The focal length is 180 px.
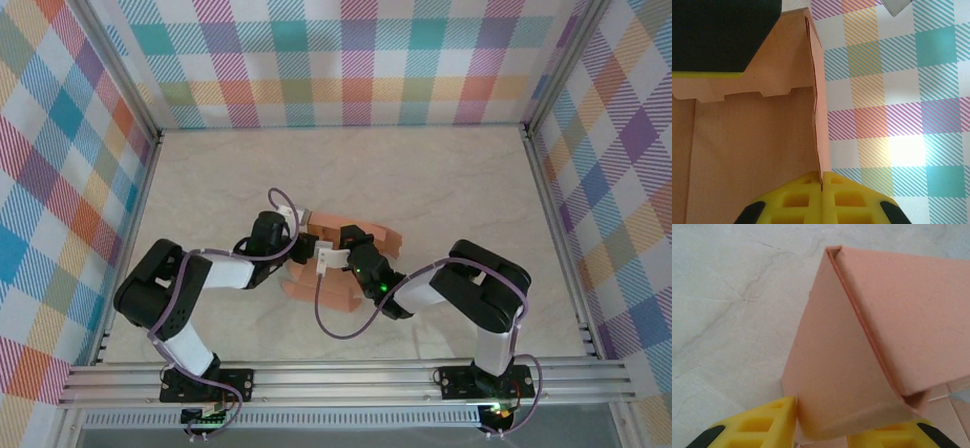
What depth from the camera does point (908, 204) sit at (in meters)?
0.517

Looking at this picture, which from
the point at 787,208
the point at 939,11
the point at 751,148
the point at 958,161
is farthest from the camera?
the point at 958,161

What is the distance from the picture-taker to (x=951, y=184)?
0.484 m

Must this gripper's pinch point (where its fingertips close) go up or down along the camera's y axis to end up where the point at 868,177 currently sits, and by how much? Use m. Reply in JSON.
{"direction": "down", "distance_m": 0.154}

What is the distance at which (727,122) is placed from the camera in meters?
0.151

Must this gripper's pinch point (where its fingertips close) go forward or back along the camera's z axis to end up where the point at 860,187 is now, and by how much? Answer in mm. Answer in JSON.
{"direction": "back", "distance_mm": 21}

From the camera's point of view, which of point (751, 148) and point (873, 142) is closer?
point (751, 148)

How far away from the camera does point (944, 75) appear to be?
0.458 metres

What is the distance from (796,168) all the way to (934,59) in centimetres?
48.1

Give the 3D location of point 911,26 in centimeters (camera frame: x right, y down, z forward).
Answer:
(23.7, -22.0, 46.3)

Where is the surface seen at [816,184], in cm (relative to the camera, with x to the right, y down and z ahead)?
(-0.1, 3.0, 7.6)

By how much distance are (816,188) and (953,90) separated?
0.522 meters

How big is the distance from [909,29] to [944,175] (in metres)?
0.395

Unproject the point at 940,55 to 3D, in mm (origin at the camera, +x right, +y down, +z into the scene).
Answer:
(306, -143, 455)

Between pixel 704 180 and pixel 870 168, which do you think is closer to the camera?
pixel 704 180

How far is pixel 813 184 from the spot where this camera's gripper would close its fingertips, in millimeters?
18

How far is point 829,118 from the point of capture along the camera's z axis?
54.0 centimetres

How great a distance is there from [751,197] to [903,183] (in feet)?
1.614

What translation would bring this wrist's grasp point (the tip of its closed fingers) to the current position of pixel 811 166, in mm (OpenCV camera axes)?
(-7, 5, 41)

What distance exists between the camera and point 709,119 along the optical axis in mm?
152

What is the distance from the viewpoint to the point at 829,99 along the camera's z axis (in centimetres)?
53.5

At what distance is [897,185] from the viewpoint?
1.701ft

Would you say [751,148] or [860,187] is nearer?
[860,187]

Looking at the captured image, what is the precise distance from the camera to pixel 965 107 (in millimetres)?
455

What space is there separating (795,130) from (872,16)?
0.464 m

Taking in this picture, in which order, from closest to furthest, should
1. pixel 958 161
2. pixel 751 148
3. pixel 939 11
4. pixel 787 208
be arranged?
pixel 787 208
pixel 751 148
pixel 939 11
pixel 958 161

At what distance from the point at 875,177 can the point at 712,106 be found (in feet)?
1.624
